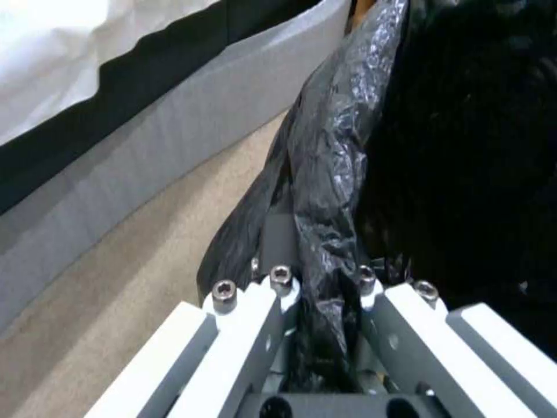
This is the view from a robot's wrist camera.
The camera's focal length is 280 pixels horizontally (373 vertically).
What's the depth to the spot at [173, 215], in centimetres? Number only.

59.8

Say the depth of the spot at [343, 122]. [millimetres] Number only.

116

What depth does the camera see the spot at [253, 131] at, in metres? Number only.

0.770

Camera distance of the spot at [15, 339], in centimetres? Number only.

44.0

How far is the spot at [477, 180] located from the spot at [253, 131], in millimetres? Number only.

615

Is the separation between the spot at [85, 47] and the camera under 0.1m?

no

